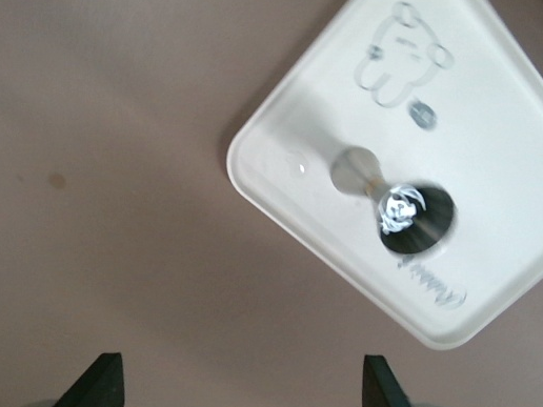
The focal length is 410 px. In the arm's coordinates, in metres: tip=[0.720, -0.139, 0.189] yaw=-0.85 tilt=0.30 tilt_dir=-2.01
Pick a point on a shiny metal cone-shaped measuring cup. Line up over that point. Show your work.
Shiny metal cone-shaped measuring cup: pixel (416, 215)
Spot straight below the gripper: (227, 220)
Offset right in the picture ~ 0.106 m
Offset up in the picture ~ 0.037 m
Picture right, in the arm's axes = (cos(yaw), sin(yaw)) = (cos(-0.85), sin(-0.85)) = (0.660, -0.751)
Picture up, in the arm's axes = (-sin(yaw), cos(yaw)) = (0.751, 0.660)
Move = offset right * picture right + offset up * picture up = 0.106 * (0.660, -0.751) + 0.037 * (0.751, 0.660) = (0.098, -0.055) m
New position = tip + move = (0.720, -0.139) + (0.098, -0.055) = (0.818, -0.194) m
Distance to move = sqrt(0.098**2 + (-0.055)**2) = 0.112 m
Lined up already (within 0.02 m)? 0.112 >= 0.02, so no
